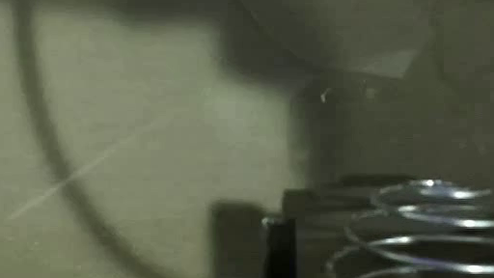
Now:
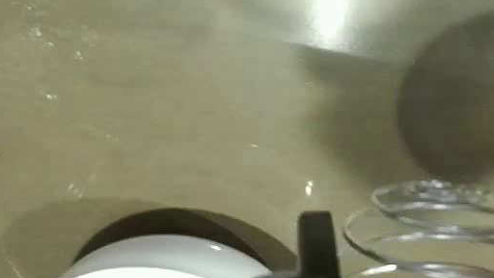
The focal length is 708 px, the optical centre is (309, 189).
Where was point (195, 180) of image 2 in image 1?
out of view
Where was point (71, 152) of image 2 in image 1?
out of view
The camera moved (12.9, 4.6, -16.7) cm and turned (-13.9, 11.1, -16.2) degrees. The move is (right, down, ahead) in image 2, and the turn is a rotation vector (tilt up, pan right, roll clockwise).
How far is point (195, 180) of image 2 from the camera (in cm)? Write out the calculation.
In image 1: out of view, so can't triangulate
Estimated depth ~ 38.7 cm
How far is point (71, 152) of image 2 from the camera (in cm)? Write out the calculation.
In image 1: out of view, so can't triangulate
Estimated depth ~ 38.7 cm
